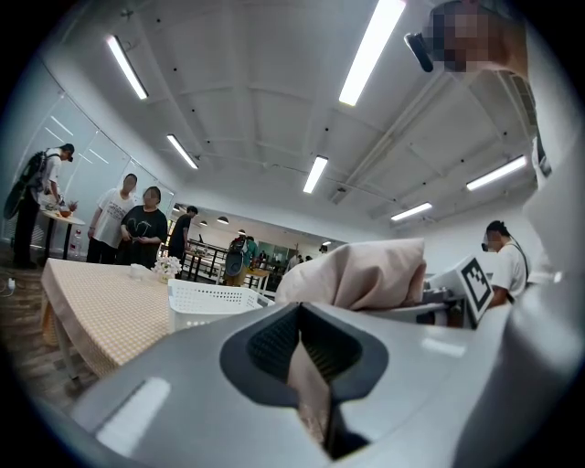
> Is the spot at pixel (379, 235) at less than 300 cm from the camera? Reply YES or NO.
NO.
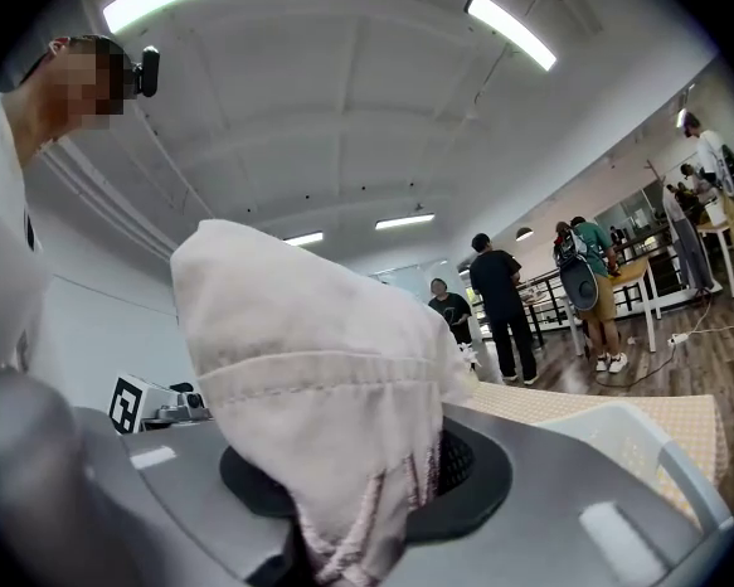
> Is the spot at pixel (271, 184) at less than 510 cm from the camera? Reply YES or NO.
YES.
